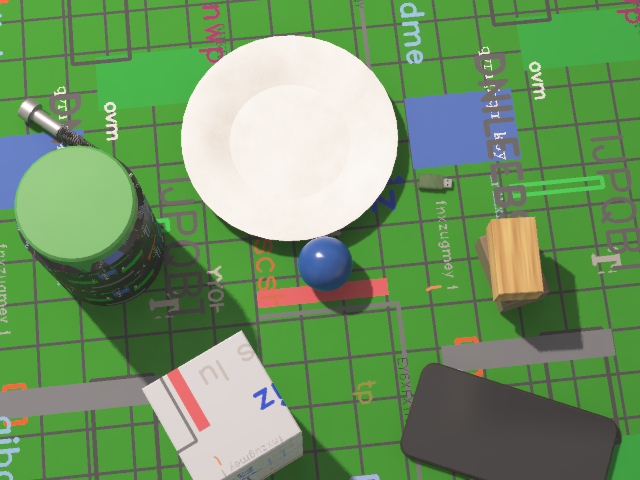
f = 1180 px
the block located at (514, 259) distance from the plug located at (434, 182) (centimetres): 10.7
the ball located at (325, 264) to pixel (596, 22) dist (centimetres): 32.0
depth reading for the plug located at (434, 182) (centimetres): 95.1
